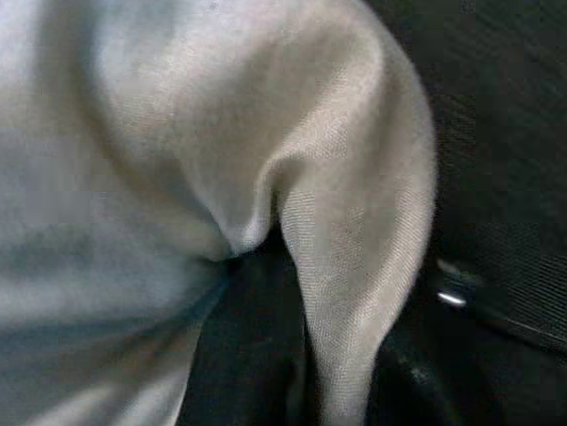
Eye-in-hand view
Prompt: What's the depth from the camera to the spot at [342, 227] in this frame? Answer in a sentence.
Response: From where the picture was taken, the spot at [342, 227] is about 2.5 inches away.

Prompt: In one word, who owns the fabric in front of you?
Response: Unknown

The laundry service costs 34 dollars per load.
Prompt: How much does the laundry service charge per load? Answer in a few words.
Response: 34 dollars

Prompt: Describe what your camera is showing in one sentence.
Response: A close-up of pale, creased woven fabric bunched around a dark object, with a dark textured surface on the right.

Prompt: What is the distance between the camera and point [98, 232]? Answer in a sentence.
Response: The camera sees point [98, 232] at a depth of 2.6 inches.

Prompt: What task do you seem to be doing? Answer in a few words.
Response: Gripping or handling some cloth

